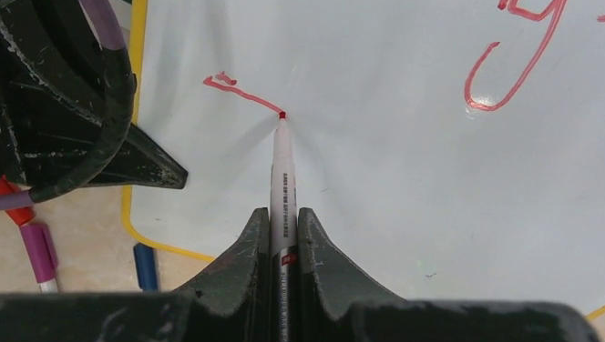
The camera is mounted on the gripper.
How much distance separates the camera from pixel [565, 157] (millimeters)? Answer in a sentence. The depth is 198 millimeters.
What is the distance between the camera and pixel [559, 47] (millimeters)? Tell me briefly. 160 millimeters, roughly.
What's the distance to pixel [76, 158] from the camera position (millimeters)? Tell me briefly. Estimated at 195 millimeters.
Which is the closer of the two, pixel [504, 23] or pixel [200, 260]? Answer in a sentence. Pixel [504, 23] is closer to the camera.
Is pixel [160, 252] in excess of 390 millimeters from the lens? Nope
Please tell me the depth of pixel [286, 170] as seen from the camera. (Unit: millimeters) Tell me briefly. Close to 159 millimeters.
